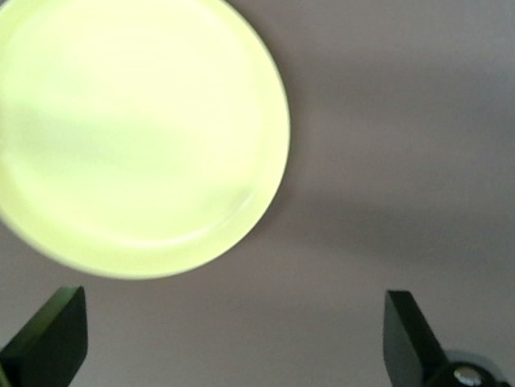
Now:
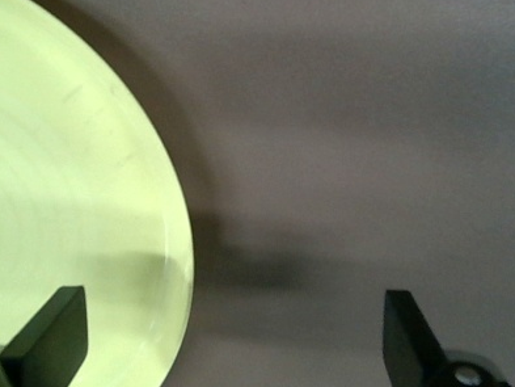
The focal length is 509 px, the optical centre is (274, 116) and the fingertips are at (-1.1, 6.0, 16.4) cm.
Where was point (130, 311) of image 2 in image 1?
[225, 206]
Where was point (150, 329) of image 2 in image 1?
[232, 217]
